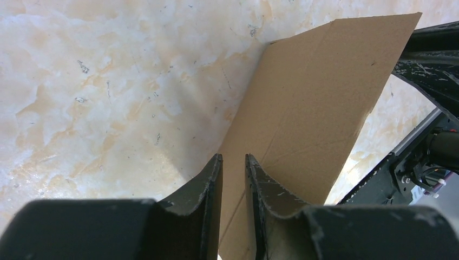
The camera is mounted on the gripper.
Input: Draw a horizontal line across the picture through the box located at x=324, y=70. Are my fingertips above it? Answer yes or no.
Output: No.
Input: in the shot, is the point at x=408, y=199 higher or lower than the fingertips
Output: Lower.
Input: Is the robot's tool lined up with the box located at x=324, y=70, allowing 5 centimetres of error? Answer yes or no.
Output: No.
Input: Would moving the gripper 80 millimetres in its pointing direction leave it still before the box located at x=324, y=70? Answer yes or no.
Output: No.
